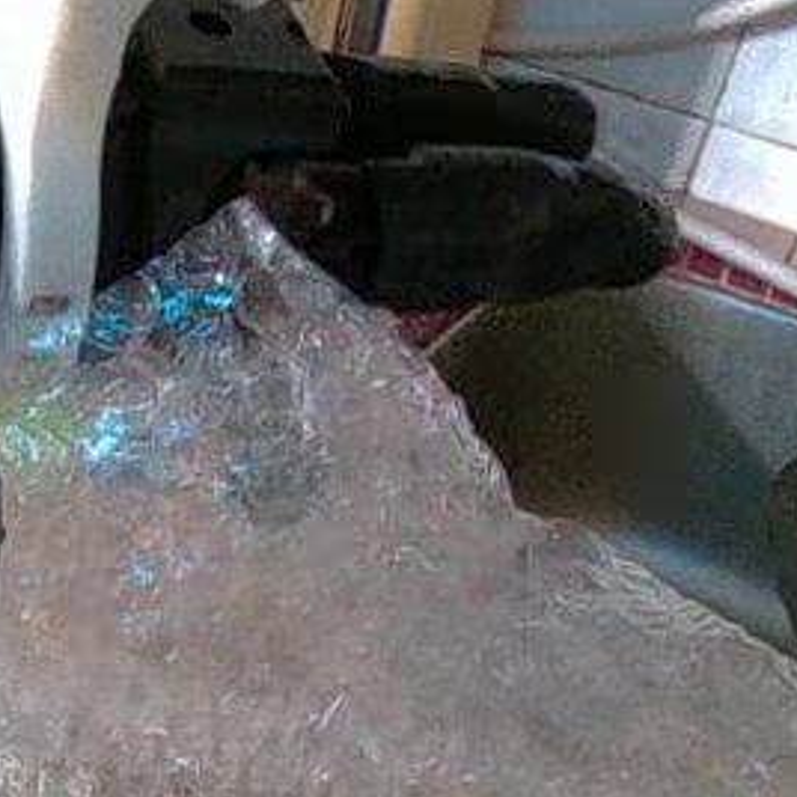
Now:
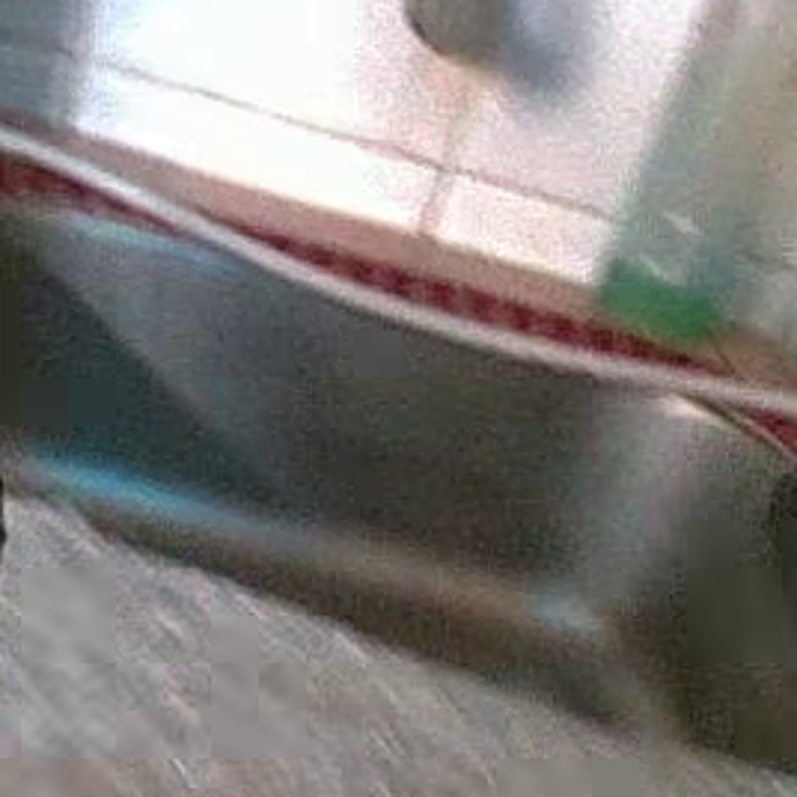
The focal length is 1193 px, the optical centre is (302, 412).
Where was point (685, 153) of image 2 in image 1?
out of view
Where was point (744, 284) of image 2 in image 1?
out of view
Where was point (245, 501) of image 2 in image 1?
out of view
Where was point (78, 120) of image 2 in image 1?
[707, 188]
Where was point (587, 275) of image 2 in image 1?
out of view
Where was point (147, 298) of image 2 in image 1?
[771, 380]
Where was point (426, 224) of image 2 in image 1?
out of view
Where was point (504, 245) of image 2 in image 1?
out of view
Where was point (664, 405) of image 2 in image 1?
out of view
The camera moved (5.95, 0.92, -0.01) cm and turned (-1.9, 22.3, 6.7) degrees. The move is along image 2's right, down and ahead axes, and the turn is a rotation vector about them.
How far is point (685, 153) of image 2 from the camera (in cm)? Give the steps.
Same point in image 1: out of view, so can't triangulate
Depth by eye ≈ 52.2 cm
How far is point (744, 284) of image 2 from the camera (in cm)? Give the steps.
Same point in image 1: out of view, so can't triangulate
Depth by eye ≈ 59.4 cm
